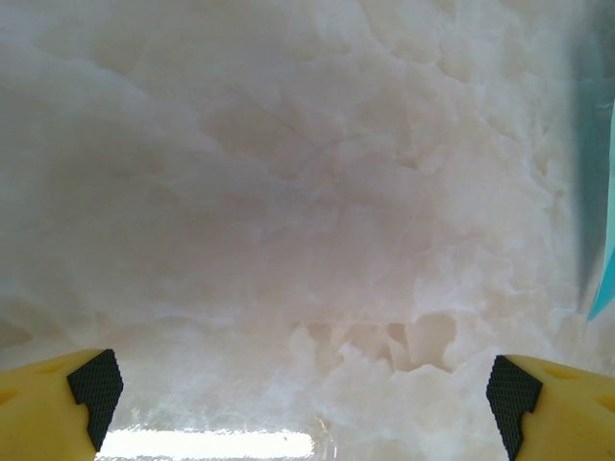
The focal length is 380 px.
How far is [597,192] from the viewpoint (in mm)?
214

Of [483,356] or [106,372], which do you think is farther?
[483,356]

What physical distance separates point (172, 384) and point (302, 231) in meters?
0.066

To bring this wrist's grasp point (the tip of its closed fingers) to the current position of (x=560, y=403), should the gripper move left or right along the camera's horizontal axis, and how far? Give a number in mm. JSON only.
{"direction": "right", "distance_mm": 48}

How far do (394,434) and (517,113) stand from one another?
0.159 meters

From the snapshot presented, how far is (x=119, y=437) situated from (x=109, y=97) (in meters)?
0.101

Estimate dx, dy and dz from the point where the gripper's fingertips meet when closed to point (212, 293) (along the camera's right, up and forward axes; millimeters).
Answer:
(-30, 15, 30)

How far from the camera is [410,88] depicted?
0.152 meters

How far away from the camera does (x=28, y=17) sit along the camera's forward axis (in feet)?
0.321

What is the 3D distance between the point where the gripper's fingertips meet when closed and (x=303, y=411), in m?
0.057

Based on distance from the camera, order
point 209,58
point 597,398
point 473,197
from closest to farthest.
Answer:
point 597,398, point 209,58, point 473,197

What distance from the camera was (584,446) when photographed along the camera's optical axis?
6.5cm

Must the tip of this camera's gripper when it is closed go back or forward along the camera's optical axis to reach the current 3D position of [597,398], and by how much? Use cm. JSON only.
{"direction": "back", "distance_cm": 2.4}

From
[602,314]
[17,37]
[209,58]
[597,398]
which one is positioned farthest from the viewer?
[602,314]

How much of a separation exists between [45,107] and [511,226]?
19.4 cm

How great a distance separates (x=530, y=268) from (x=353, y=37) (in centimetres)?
14.4

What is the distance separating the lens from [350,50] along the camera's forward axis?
0.139 meters

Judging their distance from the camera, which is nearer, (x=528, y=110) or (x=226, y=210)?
(x=226, y=210)

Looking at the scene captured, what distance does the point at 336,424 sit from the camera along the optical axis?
14.8 centimetres

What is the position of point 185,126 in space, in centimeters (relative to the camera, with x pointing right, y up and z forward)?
(-3.6, 3.3, 11.6)

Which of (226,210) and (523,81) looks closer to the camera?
(226,210)

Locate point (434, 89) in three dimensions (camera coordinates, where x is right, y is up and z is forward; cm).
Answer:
(5.6, 6.0, 15.7)

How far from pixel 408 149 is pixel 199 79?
85mm

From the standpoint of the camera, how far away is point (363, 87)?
0.143 m

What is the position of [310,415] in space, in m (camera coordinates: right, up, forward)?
(0.004, -0.069, 0.142)

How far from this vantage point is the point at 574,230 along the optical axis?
207 mm

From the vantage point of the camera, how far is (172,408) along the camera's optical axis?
0.120 meters
